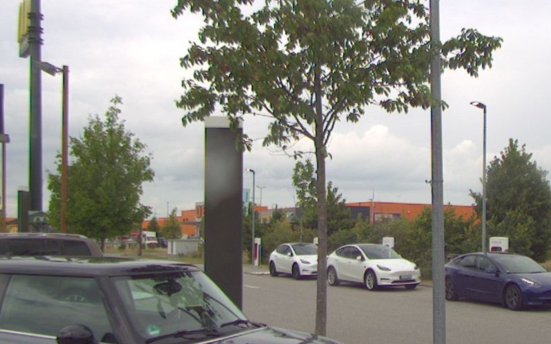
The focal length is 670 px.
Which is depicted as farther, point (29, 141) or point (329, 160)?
point (29, 141)

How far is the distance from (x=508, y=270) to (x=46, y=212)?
1324 centimetres

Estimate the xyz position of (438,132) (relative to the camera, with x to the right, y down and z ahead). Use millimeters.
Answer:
(1612, -373, 6540)

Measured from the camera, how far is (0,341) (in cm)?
436

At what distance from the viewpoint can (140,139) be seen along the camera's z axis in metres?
18.7

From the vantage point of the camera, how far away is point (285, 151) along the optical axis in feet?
24.2

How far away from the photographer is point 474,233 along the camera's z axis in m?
25.5

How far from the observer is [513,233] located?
24312mm

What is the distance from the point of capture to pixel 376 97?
7656 mm

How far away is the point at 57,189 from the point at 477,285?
12129 millimetres

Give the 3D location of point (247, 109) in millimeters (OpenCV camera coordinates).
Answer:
(-268, -607, 6979)

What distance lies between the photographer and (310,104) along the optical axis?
645 cm

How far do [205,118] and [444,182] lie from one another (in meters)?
3.66

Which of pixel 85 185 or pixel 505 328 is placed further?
pixel 85 185

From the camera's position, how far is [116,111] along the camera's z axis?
19189 mm

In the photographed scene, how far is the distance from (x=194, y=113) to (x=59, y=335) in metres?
2.78

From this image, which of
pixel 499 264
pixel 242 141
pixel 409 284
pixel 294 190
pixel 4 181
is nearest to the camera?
pixel 242 141

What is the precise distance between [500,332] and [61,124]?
40.9ft

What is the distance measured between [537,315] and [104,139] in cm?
1175

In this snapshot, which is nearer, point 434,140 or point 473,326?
point 434,140

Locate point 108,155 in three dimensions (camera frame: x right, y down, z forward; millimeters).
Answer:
(-4328, -393, 18286)

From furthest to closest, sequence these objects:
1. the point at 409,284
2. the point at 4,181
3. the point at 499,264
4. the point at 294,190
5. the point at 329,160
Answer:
the point at 294,190
the point at 4,181
the point at 409,284
the point at 499,264
the point at 329,160

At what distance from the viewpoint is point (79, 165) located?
1881cm
